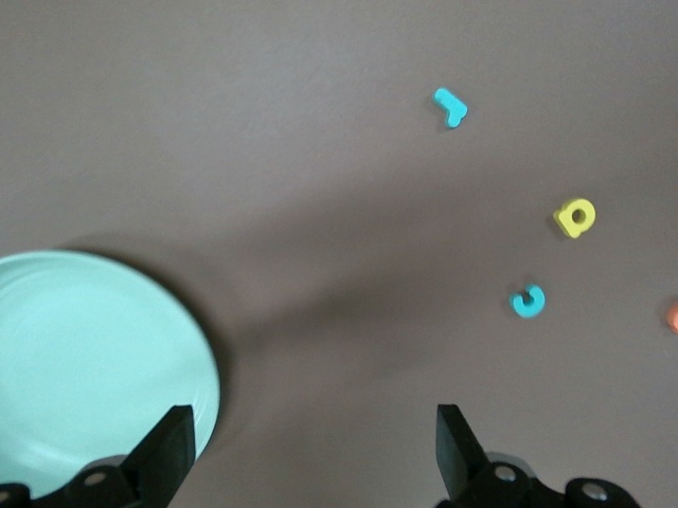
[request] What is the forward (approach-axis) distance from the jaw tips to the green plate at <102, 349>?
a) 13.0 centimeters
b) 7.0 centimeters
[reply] a) 13.0 centimeters
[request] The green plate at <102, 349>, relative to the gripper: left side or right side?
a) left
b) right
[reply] a) left
